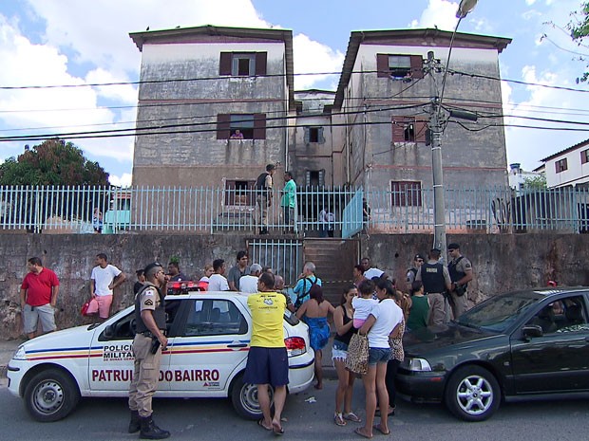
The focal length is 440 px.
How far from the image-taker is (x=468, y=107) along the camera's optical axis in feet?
70.8

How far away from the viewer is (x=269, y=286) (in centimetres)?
466

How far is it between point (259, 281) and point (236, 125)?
1759cm

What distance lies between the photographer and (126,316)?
513 centimetres

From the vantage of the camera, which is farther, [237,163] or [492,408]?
[237,163]

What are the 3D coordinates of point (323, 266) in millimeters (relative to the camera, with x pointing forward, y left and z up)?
(11133, -725, -1141)

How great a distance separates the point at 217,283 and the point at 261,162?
1416 cm

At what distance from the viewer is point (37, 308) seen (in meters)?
7.92

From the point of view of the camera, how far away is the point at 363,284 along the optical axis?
464cm

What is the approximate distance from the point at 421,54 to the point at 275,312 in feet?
66.2

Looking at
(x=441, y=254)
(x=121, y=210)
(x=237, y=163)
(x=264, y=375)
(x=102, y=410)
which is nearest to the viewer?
(x=264, y=375)

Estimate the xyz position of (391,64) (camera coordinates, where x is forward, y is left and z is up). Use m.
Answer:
(21.52, -4.71, 7.58)

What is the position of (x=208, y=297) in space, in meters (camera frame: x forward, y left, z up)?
(5.21, 1.01, -0.90)

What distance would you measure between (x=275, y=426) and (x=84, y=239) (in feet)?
23.5

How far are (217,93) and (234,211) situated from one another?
39.9 ft

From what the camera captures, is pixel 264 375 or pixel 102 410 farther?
pixel 102 410

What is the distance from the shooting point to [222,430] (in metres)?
4.70

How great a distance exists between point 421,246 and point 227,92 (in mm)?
14534

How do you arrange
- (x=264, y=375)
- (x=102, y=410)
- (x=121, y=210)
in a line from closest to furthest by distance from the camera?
(x=264, y=375) → (x=102, y=410) → (x=121, y=210)

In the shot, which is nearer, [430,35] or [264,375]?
[264,375]

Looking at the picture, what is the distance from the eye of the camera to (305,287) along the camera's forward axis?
22.1ft

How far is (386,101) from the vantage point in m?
21.4

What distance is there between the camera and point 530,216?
1070 cm
